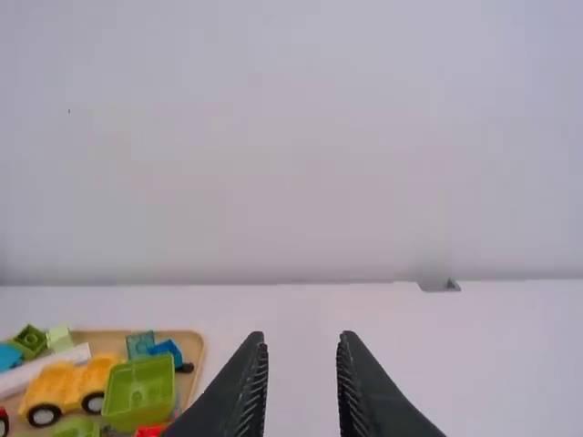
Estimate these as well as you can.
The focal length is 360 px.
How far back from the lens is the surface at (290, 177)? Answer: 55.2 cm
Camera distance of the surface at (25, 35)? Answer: 46.9 cm
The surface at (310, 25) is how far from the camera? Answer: 47.0 cm
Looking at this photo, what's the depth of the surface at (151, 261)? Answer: 60.5 cm
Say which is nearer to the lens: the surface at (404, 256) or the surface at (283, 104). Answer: The surface at (283, 104)
